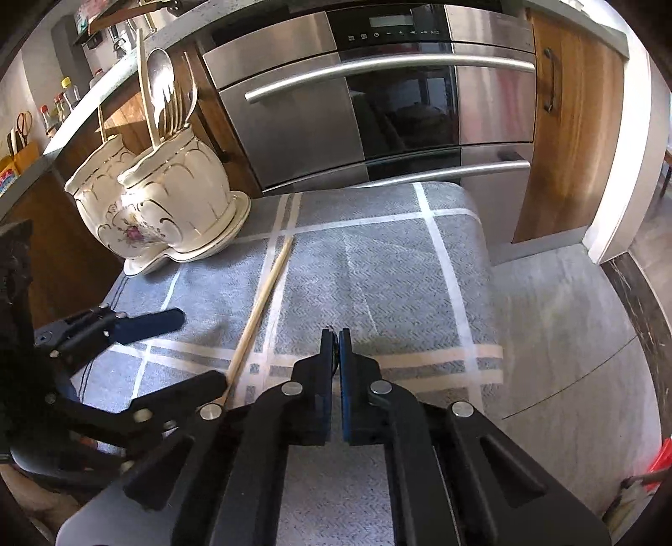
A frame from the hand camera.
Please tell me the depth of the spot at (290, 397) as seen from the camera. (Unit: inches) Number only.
2.9
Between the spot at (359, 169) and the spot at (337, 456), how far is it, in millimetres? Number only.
442
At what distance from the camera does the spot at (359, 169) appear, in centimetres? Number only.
44.2
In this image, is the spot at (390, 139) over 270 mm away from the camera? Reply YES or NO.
YES
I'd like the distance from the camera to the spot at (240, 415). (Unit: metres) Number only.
0.071
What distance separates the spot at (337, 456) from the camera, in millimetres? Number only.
104
